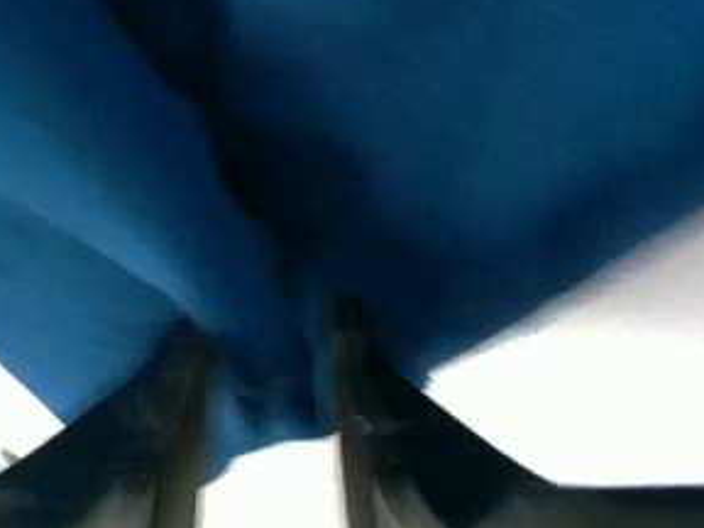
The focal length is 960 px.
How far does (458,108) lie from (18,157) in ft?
0.202

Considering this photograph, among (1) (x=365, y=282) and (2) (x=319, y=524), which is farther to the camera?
(2) (x=319, y=524)

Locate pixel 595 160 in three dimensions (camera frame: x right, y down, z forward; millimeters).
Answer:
(31, -13, 124)

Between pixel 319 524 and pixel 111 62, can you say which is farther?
pixel 319 524

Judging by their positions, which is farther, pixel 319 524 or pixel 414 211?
pixel 319 524

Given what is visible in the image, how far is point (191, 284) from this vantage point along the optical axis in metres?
0.133

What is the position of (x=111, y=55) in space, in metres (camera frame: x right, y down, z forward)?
(-0.035, -0.030, 0.133)

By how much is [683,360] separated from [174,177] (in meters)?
0.075

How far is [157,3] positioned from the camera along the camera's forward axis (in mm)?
141

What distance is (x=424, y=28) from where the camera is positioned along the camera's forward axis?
0.124 metres

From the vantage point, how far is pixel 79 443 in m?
0.090

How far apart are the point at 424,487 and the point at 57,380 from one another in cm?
10.4

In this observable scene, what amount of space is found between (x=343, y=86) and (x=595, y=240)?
1.58 inches

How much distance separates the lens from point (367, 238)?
145 mm

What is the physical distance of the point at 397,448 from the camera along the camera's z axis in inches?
3.60

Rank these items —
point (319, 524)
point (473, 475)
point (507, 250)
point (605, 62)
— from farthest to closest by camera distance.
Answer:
point (319, 524), point (507, 250), point (605, 62), point (473, 475)

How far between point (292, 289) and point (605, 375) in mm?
49

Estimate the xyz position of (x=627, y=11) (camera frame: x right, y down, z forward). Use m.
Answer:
(0.032, -0.030, 0.112)

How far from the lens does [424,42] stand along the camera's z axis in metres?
0.125

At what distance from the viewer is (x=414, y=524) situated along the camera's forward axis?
2.82 inches

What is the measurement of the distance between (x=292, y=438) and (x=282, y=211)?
3.6cm

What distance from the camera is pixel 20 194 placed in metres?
0.135

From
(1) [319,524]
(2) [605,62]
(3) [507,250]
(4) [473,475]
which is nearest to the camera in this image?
(4) [473,475]
